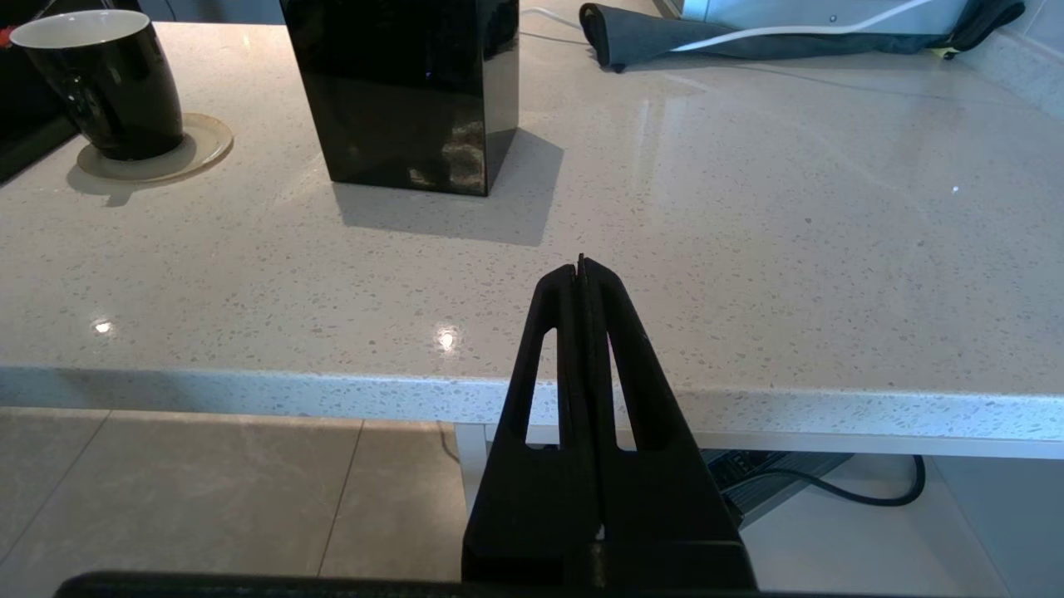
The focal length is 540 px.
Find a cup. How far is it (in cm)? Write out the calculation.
Pixel: (94, 48)
Edge pixels: (67, 109), (157, 39)
Size in the image = sqrt((157 - 67)**2 + (109 - 39)**2) = 114 px
Physical size ~ 8.2 cm
Depth = focal length * physical size / size in the image = 540 * 8.2 / 114 = 38.8 cm
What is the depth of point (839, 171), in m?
0.425
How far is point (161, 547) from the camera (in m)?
1.034
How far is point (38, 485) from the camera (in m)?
1.121
